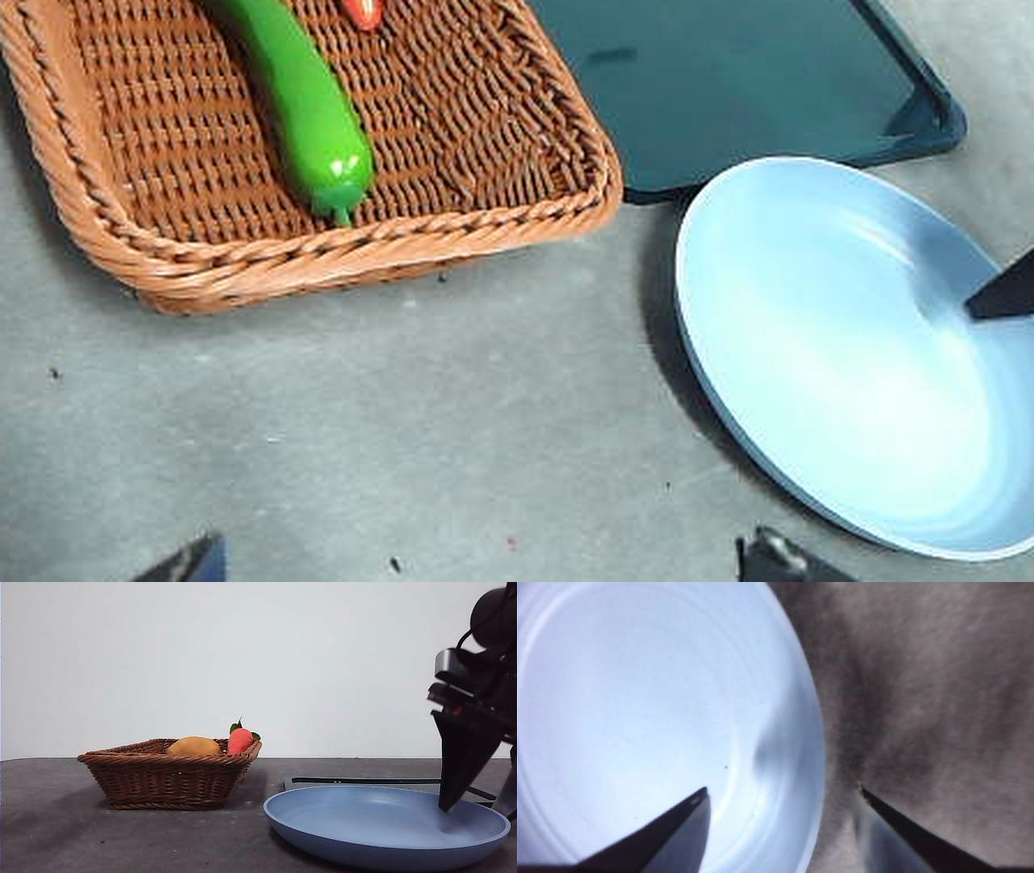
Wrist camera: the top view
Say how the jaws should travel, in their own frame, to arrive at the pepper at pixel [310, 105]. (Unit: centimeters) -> 6.4 left, 2.4 up and 27.0 forward
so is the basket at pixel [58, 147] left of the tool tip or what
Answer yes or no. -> Yes.
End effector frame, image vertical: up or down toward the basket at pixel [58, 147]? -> up
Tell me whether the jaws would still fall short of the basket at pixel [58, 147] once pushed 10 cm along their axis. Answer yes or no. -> Yes.
